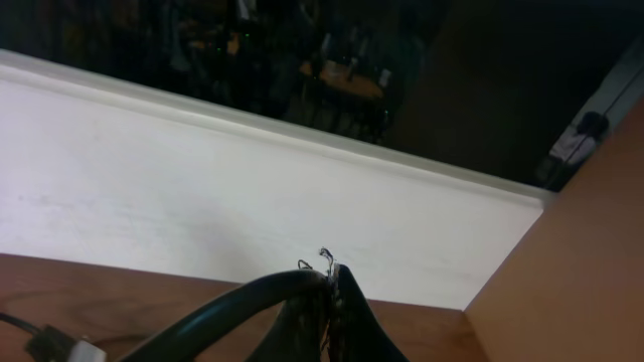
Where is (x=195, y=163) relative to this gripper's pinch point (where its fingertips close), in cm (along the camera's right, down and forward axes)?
(-20.9, -6.2, 45.9)

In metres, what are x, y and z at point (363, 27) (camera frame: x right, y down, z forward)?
(0.086, -0.294, 0.628)

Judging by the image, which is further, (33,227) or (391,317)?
(391,317)

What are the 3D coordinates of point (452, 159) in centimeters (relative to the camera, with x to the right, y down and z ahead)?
(31.2, -4.7, 76.2)

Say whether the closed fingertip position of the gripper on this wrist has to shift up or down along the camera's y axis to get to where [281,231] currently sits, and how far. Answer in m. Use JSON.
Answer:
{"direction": "down", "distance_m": 0.070}

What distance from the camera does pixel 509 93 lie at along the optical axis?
0.691 metres

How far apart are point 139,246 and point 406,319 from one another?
61.4cm

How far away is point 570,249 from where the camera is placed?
63.4cm

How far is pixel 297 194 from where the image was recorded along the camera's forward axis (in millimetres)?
610

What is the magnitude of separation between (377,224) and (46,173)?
59.6cm

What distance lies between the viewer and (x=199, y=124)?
518mm

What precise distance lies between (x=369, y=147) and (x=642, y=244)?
0.472 m

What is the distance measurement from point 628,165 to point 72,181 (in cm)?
96.1

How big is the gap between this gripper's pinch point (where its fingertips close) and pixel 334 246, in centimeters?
61.0

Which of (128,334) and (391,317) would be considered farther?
(391,317)

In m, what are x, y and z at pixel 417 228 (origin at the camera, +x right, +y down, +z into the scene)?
(0.208, 0.104, 0.693)

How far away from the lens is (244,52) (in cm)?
63.0

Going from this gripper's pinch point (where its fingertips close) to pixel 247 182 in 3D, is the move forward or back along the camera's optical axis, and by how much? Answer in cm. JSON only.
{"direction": "forward", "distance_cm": 49.0}

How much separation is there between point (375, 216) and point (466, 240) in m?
0.234

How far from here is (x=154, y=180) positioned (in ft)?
1.841

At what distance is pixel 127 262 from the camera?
0.654 meters

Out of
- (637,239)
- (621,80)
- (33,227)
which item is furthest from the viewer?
(621,80)

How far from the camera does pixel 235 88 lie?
26.06 inches

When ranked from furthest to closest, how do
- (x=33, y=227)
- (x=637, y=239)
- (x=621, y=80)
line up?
1. (x=621, y=80)
2. (x=33, y=227)
3. (x=637, y=239)

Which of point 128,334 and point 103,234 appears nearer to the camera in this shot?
point 128,334

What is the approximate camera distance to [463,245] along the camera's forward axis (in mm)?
738

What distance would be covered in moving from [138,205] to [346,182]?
0.380 metres
